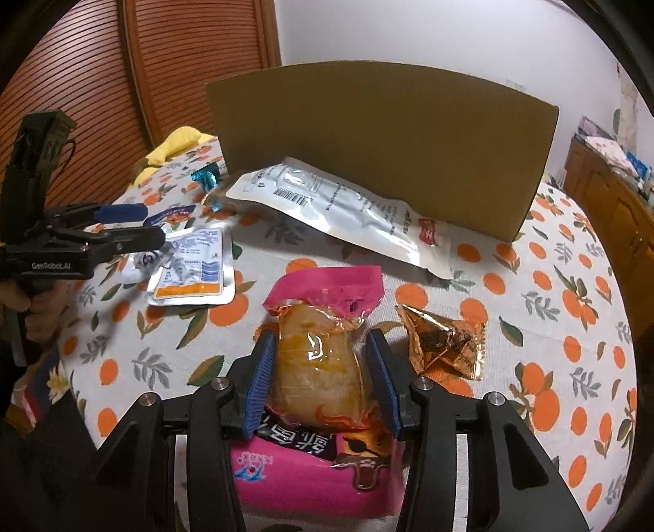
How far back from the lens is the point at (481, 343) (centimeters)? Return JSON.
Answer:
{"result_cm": 11.4}
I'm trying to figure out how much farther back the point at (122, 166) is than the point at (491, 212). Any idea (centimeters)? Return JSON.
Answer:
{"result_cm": 43.3}
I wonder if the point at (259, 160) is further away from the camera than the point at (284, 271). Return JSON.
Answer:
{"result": true}
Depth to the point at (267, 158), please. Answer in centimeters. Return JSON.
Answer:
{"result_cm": 22.5}
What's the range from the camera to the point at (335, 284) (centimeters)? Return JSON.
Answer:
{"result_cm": 11.6}
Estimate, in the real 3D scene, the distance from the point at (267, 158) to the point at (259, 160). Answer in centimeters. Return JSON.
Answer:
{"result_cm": 1.1}
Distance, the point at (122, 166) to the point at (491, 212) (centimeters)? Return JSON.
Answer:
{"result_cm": 95.4}
